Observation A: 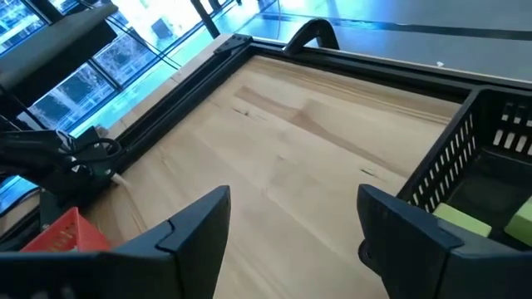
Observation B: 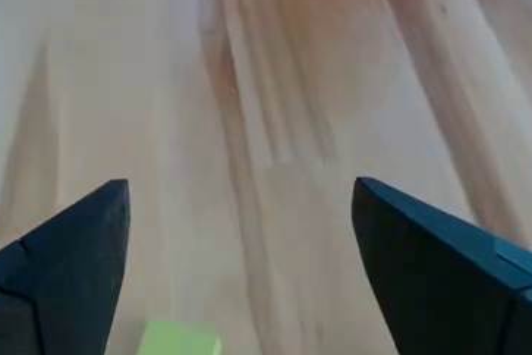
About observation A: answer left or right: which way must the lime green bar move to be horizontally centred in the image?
left
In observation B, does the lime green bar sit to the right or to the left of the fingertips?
left
